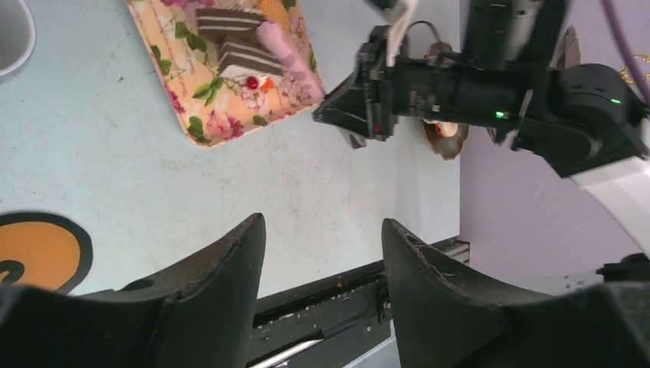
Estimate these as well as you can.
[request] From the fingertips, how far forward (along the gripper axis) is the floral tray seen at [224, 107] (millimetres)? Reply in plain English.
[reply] Around 226 millimeters to go.
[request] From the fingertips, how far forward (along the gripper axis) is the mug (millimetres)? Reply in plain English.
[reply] Around 123 millimeters to go.
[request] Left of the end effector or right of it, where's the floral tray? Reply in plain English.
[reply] Pretty sure it's left.
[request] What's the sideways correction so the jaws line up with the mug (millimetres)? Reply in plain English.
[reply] 185 millimeters to the left to line up with the mug.
